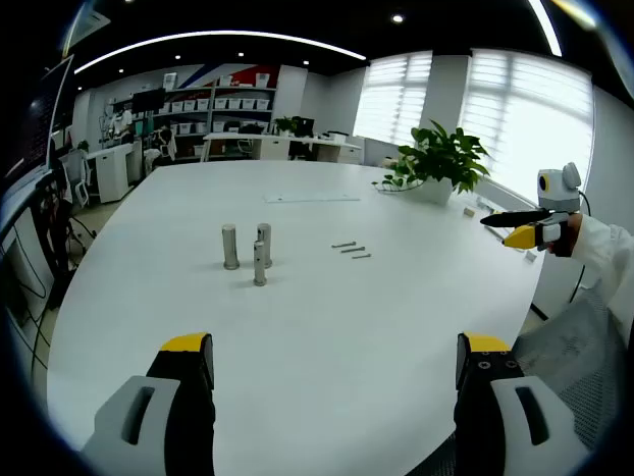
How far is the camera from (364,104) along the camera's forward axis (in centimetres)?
333.1

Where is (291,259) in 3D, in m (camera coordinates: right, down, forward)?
(-0.043, 0.035, 0.357)

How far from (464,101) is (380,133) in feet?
4.99

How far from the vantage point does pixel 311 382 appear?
0.18m

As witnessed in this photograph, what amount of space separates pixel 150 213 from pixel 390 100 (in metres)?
3.62

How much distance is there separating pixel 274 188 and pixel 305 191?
10.7 centimetres

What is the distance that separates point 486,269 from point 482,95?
2.52 m

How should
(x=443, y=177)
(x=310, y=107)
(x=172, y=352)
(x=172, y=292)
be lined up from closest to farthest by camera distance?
(x=172, y=352)
(x=172, y=292)
(x=443, y=177)
(x=310, y=107)

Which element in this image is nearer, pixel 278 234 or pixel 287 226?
pixel 278 234

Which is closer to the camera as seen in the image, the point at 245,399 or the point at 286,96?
the point at 245,399

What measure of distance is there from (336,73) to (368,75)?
48.49 inches

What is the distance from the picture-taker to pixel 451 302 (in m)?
0.34

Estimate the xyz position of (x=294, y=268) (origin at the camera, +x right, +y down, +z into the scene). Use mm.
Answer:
(-36, 48, 337)

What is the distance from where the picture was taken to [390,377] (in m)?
0.19

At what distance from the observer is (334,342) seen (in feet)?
0.74

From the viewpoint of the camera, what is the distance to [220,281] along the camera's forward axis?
271mm

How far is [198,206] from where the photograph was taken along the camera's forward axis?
456 mm

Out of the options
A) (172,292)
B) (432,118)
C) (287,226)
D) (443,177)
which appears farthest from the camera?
(432,118)

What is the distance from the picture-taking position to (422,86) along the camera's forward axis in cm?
226.7

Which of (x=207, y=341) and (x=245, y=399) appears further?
(x=245, y=399)

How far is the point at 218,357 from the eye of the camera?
0.18 meters

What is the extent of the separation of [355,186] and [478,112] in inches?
86.24

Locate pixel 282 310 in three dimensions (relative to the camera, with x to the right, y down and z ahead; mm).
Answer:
(-43, 89, 255)
